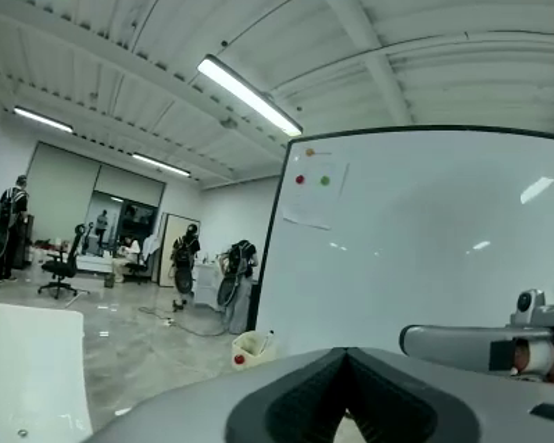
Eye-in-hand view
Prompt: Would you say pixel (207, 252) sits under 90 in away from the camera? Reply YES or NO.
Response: NO

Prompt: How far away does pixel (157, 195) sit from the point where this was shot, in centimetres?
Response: Approximately 511.8 cm.

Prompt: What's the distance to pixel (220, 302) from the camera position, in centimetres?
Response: Roughly 318.6 cm.

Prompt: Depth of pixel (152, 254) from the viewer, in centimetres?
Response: The depth is 536.7 cm.

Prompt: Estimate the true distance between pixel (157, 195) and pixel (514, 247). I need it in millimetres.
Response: About 5974 mm.

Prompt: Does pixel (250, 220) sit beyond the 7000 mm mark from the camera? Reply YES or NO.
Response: NO

